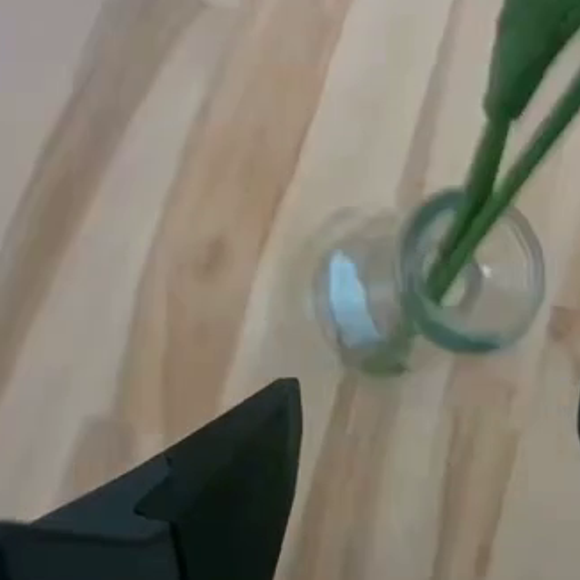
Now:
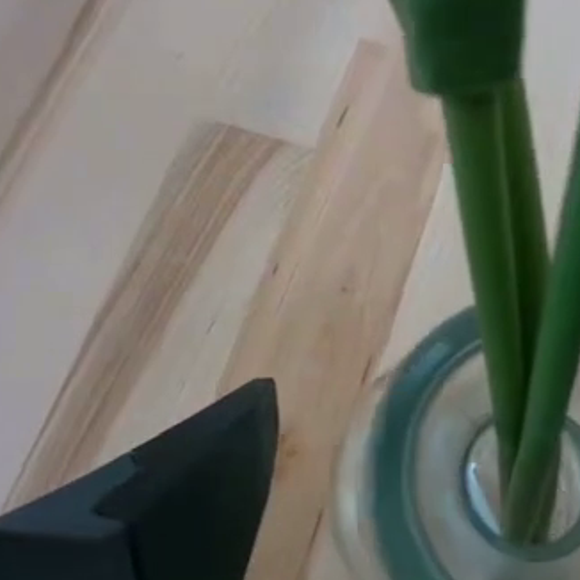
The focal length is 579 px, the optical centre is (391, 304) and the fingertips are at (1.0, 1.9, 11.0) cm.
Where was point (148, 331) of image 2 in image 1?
[95, 160]
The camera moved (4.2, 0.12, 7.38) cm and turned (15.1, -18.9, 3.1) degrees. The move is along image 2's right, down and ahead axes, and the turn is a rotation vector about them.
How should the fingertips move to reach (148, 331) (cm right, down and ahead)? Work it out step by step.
In image 1: (95, 160)
Lens distortion: small
With the camera's turn undone = (95, 160) rotated by (-15.1, 18.9, -3.1) degrees = (310, 332)
Parallax in x = 310 - 148 = 162 px
Pixels from centre = 310 - 391 = -81 px
Depth = (focal length · move right - pixels from centre · move ahead) / parallax = (579 · 4.2 - (-81) · 7.38) / 162 = (2431.8 - (-597.78)) / 162 = 3029.58 / 162 = 18.7 cm
Right of the camera = (x - centre x) · depth / focal length = (148 - 391) · 18.7 / 579 = -7.8 cm
Down from the camera = (y - centre y) · depth / focal length = (331 - 304) · 18.7 / 579 = 0.9 cm
Offset = (right, down, depth) - fingertips = (-7.8, 0.9, 18.7) - (1.0, 1.9, 11.0) = (-8.8, -1.0, 7.7) cm
Between the fingers? no
